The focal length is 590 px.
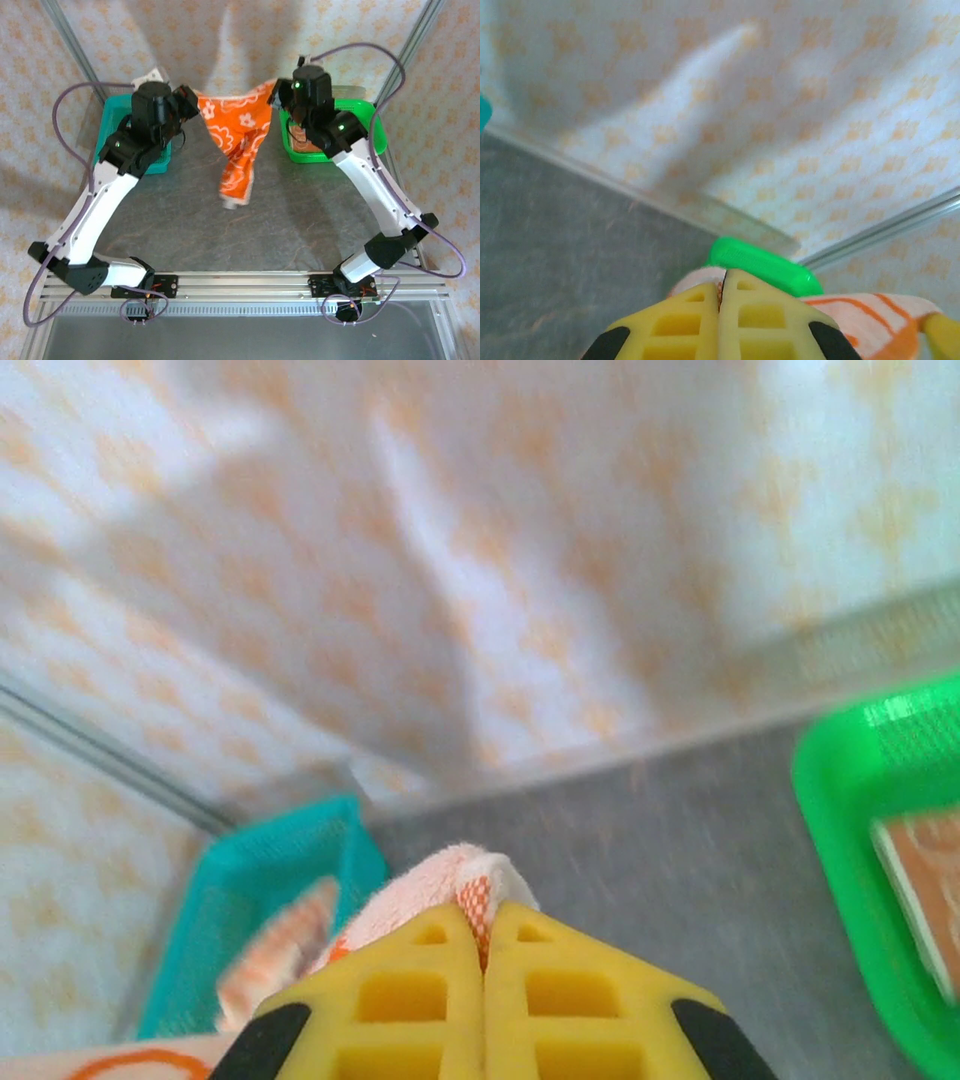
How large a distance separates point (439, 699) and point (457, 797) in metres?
0.146

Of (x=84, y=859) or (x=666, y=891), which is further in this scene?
(x=84, y=859)

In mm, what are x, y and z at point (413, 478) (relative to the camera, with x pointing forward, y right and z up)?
(447, -56, 181)

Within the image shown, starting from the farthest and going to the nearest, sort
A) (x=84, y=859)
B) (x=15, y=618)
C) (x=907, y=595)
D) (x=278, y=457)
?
(x=84, y=859)
(x=15, y=618)
(x=907, y=595)
(x=278, y=457)

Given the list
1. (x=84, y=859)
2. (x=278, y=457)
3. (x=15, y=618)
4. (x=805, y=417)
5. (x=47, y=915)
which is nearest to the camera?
(x=805, y=417)

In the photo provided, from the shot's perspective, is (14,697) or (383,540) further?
(14,697)

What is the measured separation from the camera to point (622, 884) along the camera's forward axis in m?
0.545

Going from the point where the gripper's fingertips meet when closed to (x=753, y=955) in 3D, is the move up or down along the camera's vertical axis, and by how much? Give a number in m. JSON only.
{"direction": "down", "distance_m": 0.152}

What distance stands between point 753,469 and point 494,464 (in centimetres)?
18.9

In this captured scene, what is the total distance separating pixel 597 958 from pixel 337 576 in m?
0.497

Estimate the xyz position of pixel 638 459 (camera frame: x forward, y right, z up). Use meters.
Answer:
(0.423, 0.110, 0.185)

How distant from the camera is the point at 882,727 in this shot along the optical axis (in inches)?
16.89

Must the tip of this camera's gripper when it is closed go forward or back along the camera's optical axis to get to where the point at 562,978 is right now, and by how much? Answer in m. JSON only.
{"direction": "back", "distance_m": 0.022}

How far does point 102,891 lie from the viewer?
27.68 inches

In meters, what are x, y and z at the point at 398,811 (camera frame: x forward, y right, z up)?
(0.762, -0.114, -0.124)

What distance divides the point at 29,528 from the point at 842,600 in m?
0.708

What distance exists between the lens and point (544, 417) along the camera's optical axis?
1.330ft

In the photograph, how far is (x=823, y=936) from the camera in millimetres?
438

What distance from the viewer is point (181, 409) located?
0.419 meters

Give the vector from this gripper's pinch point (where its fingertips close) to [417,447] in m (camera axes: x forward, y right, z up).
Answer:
(0.335, -0.051, 0.231)

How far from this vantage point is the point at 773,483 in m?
0.428

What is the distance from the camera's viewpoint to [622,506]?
0.451 metres

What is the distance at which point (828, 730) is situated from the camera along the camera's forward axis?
43.2 cm

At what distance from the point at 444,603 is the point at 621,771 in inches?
10.13

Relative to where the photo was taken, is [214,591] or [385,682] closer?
[214,591]

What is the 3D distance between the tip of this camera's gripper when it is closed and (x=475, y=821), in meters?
0.596

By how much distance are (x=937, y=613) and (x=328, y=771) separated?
665 millimetres
